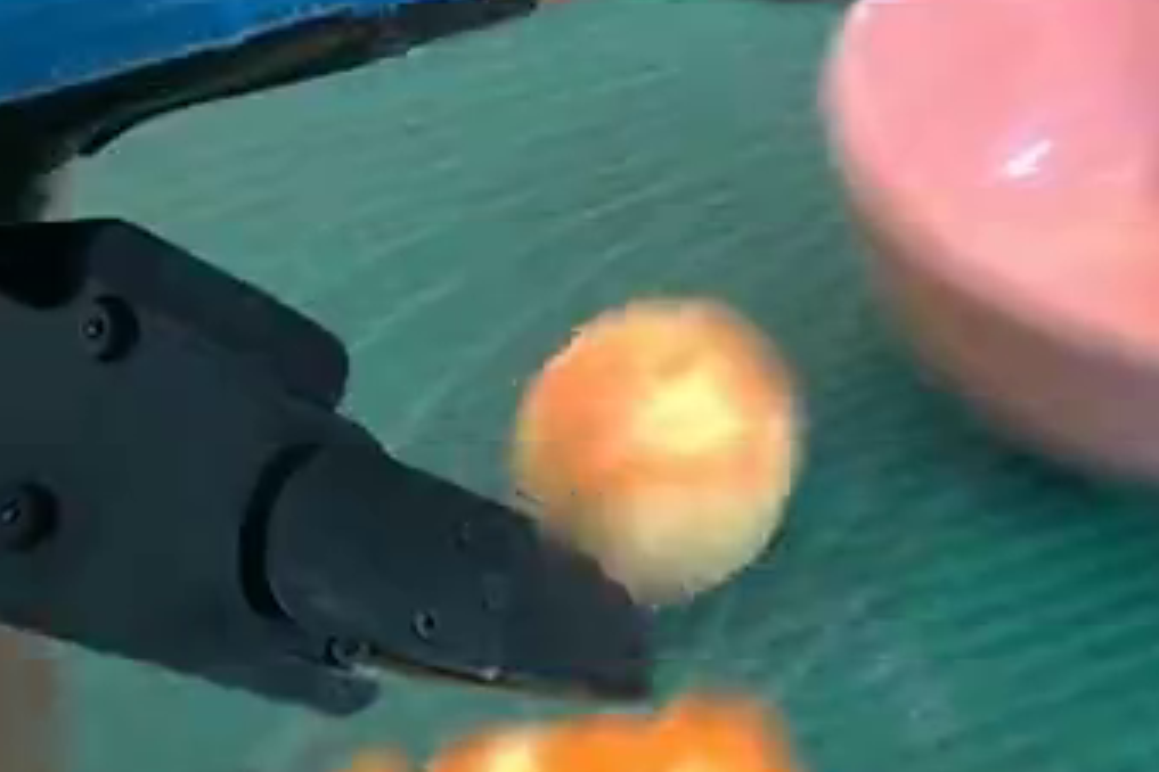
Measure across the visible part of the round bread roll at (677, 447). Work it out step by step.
Physical size ≈ 7.4 cm
Endpoints: (557, 354), (775, 524)
Apparent size = √((775 − 557)² + (524 − 354)²) = 276 px
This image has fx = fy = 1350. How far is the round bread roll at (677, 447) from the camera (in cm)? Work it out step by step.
Depth = focal length × physical size / apparent size = 1350 × 7.4 / 276 = 36.2 cm
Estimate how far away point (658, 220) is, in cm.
47.2
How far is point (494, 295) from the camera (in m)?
0.45
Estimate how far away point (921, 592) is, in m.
0.36
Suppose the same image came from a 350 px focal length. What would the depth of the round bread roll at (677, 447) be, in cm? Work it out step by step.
Depth = focal length × physical size / apparent size = 350 × 7.4 / 276 = 9.4 cm
